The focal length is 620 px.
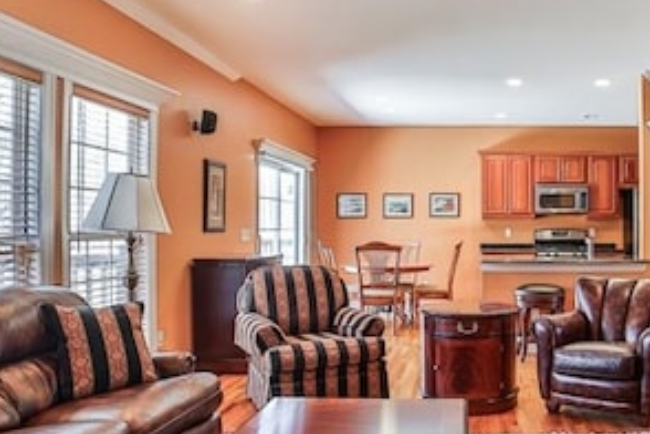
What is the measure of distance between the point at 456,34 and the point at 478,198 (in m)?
4.23

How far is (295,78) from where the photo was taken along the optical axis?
20.2 ft

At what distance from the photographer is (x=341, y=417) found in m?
2.36

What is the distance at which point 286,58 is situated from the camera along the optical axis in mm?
5412

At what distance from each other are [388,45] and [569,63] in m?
1.61

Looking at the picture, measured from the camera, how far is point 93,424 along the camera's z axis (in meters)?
2.50

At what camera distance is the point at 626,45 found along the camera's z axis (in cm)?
447

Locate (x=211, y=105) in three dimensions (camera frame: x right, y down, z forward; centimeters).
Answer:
(-89, -93, 561)

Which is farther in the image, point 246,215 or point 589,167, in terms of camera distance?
point 589,167

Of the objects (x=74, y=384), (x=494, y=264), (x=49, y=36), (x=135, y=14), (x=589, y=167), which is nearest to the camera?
(x=74, y=384)

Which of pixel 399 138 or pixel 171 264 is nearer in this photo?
pixel 171 264

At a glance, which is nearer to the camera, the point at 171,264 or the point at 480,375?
the point at 480,375

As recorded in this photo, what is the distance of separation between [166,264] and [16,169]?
1448 millimetres

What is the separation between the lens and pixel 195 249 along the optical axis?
17.4 ft

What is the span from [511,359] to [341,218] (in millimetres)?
5124

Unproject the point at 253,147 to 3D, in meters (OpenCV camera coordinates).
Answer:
(-0.64, -0.69, 6.53)

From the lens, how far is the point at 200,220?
17.8 feet

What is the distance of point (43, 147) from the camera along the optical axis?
3.74 meters

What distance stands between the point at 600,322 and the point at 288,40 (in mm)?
3079

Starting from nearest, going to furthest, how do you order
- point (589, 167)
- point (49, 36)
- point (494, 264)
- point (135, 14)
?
point (49, 36)
point (135, 14)
point (494, 264)
point (589, 167)

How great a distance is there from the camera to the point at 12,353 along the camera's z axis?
9.29ft

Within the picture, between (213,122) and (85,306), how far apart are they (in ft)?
8.32

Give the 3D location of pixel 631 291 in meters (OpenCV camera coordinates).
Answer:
(2.04, 0.50, 3.81)
